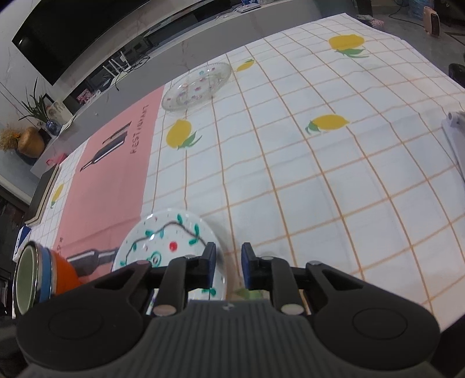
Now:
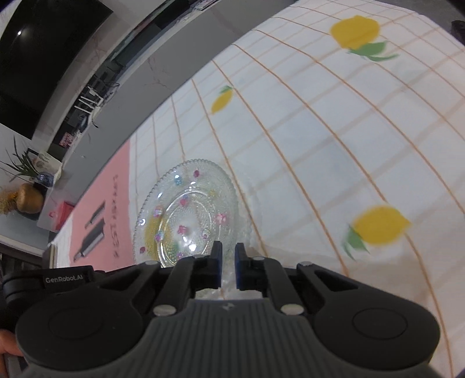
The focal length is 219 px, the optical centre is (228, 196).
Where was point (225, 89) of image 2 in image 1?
[249, 60]
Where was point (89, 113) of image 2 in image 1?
[113, 76]
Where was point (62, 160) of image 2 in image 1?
[74, 113]
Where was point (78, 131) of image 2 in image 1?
[98, 90]
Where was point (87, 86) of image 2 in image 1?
[120, 51]
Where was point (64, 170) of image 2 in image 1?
[74, 123]
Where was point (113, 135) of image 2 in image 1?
[130, 101]
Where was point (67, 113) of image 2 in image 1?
[93, 71]
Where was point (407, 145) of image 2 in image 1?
[354, 93]
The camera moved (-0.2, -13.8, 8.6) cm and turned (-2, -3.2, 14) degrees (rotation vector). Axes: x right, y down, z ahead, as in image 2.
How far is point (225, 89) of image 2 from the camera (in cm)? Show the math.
Same point in image 1: (249, 60)
Lens distortion: too large to triangulate
Depth: about 26.9 cm
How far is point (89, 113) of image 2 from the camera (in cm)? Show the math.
Same point in image 1: (113, 76)
Lens distortion: too large to triangulate
Depth: about 129.2 cm
